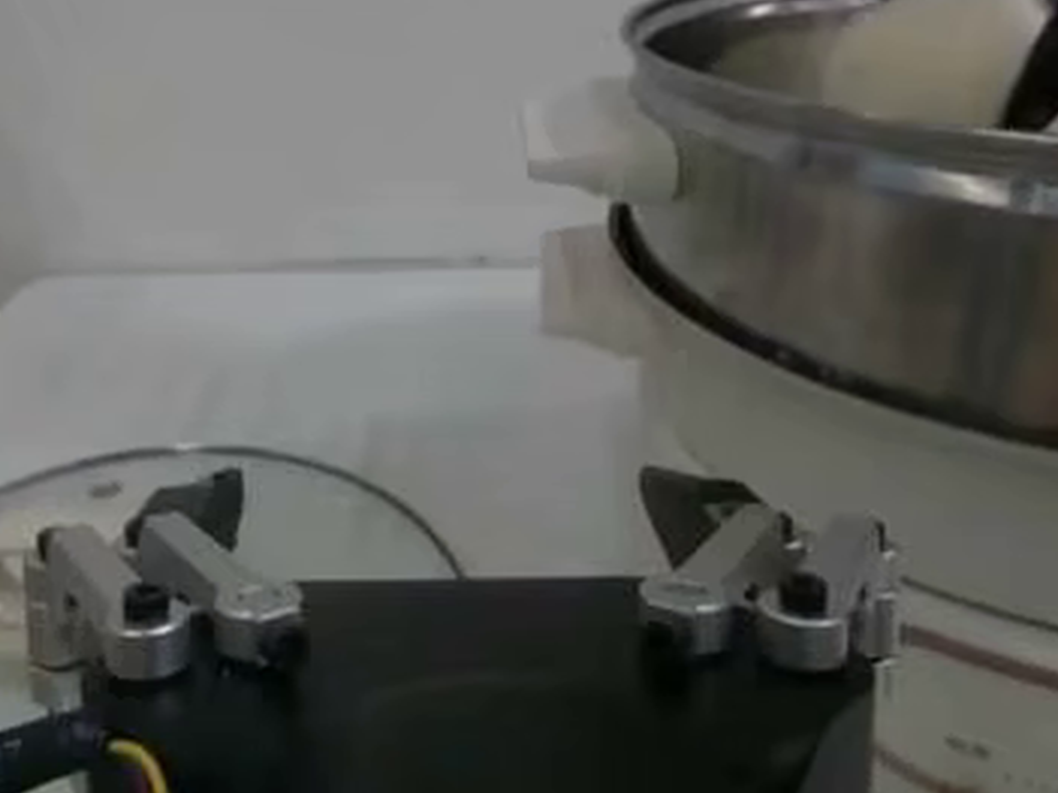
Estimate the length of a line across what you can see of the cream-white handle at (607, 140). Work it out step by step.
True span: about 4.7 cm
Opposite edges: (525, 140), (670, 140)
Span in pixels = 670 - 525 = 145 px
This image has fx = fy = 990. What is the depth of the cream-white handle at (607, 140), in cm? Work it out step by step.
Distance from the camera = focal length * true span / span in pixels = 990 * 4.7 / 145 = 32.1 cm
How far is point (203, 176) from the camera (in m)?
0.70
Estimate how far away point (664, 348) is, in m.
0.32
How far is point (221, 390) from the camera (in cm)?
56.9
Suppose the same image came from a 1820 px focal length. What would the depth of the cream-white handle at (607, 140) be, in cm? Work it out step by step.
Distance from the camera = focal length * true span / span in pixels = 1820 * 4.7 / 145 = 59.0 cm
